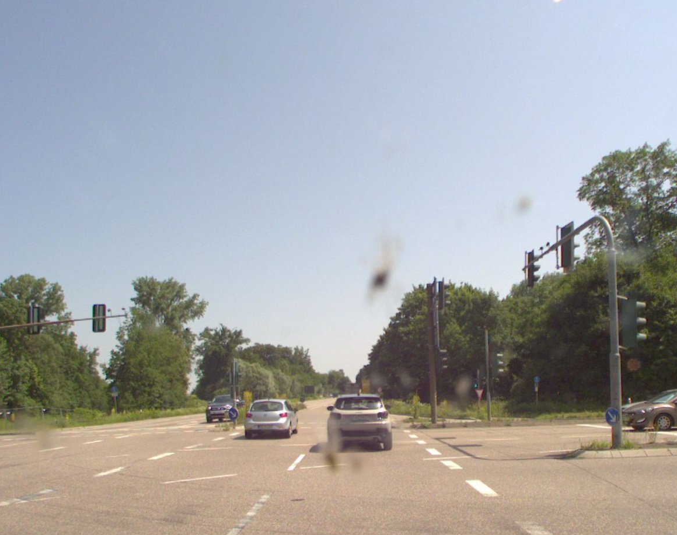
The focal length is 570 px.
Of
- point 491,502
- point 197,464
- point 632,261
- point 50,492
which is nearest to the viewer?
point 491,502

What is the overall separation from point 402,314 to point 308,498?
6762 cm

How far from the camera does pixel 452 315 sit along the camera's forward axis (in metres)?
55.1

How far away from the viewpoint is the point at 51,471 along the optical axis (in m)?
11.9

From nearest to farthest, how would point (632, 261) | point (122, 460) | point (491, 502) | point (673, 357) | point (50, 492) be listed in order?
1. point (491, 502)
2. point (50, 492)
3. point (122, 460)
4. point (673, 357)
5. point (632, 261)

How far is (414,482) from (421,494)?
3.74 ft

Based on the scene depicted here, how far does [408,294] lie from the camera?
73935 mm

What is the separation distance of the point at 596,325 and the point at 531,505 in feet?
116

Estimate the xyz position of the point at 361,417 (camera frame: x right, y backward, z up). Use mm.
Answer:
(627, -14260, -3828)

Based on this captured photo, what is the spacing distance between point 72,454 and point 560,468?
45.7 ft

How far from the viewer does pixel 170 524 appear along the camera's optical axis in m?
6.26

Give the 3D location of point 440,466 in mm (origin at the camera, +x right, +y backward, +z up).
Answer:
(2103, -10945, -3956)

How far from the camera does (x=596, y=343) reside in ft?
131

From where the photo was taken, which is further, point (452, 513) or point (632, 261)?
point (632, 261)

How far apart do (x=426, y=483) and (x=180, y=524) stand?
421 centimetres

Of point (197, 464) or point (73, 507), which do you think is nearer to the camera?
point (73, 507)

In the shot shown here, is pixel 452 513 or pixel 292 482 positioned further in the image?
pixel 292 482

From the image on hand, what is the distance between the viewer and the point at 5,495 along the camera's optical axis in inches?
342

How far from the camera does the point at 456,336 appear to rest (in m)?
52.0

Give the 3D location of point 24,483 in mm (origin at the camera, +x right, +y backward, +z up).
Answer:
(-5869, -10106, -3954)

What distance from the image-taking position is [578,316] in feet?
131

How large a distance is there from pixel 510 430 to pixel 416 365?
42.5m

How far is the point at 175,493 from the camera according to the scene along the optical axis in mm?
8385
